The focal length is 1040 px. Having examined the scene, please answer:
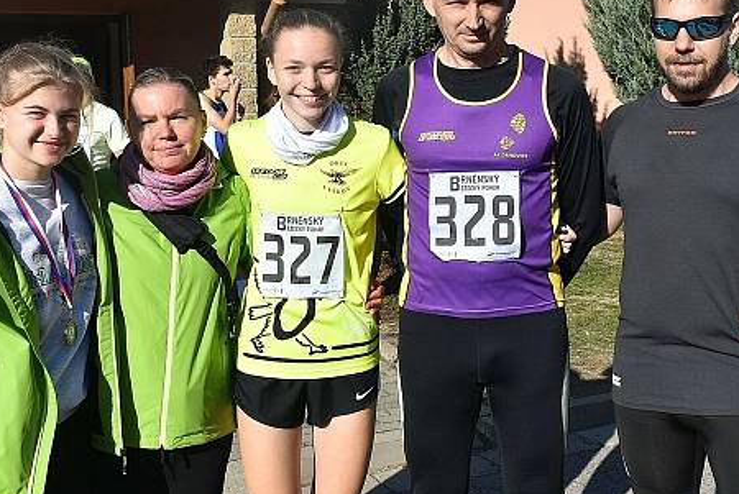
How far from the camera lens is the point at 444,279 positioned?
2.95 m

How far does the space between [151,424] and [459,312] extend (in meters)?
0.88

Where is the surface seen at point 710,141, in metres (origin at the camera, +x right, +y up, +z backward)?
(0.87, 0.27, -2.60)

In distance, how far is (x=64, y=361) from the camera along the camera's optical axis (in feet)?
8.74

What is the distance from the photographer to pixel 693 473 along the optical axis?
2794mm

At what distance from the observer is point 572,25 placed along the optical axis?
1377 centimetres

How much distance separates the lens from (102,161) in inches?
123

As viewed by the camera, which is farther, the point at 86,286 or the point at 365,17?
the point at 365,17

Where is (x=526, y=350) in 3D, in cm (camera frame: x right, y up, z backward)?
(45, -29, -293)

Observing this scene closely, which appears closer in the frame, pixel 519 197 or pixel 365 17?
pixel 519 197

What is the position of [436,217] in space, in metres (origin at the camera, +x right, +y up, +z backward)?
(0.19, 0.08, -2.92)

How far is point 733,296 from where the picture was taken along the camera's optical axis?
261cm

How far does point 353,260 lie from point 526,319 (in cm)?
52

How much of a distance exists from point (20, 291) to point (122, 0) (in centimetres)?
888

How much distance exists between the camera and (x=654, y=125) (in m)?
2.72

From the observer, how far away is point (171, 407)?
276cm

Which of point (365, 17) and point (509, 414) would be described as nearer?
point (509, 414)

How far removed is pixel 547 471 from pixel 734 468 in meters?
0.57

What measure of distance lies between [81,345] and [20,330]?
243 mm

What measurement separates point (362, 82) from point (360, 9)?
1.05 metres

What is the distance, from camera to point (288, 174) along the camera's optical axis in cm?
288
